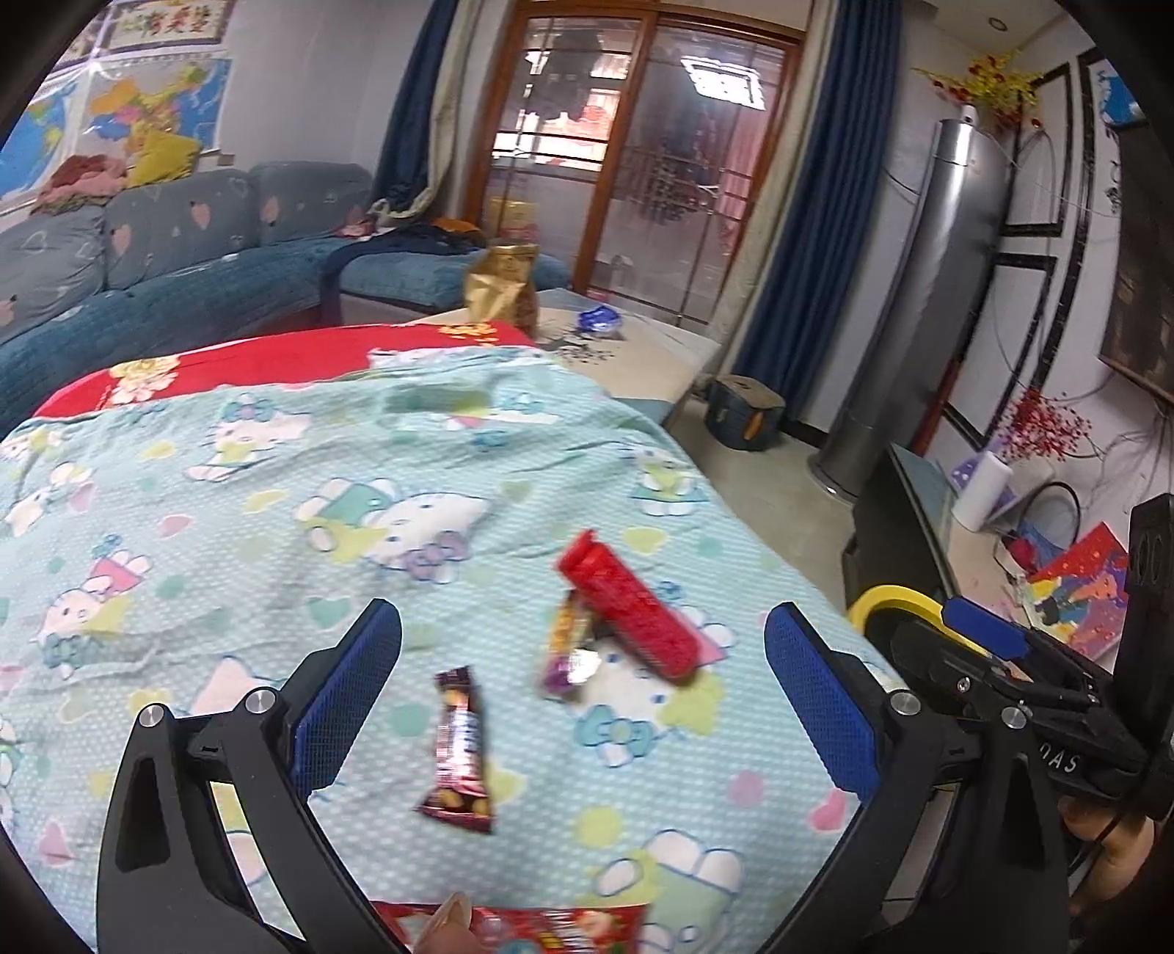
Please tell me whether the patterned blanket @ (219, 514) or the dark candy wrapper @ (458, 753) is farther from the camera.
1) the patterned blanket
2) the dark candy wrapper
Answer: 1
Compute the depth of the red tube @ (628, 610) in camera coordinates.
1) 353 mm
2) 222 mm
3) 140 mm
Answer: 2
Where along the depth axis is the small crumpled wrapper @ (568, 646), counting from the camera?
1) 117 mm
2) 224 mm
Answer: 2
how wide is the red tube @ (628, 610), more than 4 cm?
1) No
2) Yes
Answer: 1
